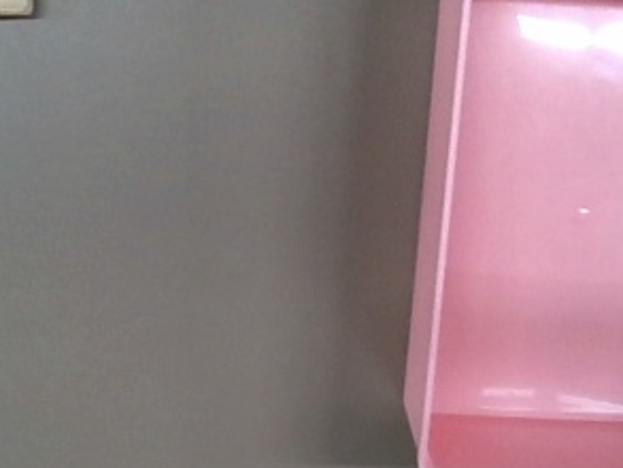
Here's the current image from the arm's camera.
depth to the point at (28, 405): 57.9 centimeters
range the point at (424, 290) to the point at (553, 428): 14.9 centimeters
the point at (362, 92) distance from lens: 56.8 centimeters
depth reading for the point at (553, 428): 59.3 centimeters
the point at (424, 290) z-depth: 54.6 centimeters
